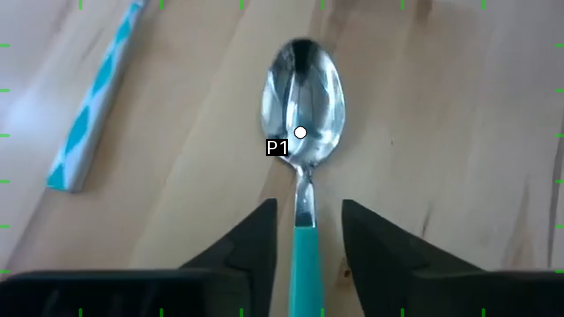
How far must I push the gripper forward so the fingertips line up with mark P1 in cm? ~2.4 cm
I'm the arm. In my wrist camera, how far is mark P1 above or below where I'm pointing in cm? up 2.5 cm
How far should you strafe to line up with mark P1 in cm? left 0.3 cm
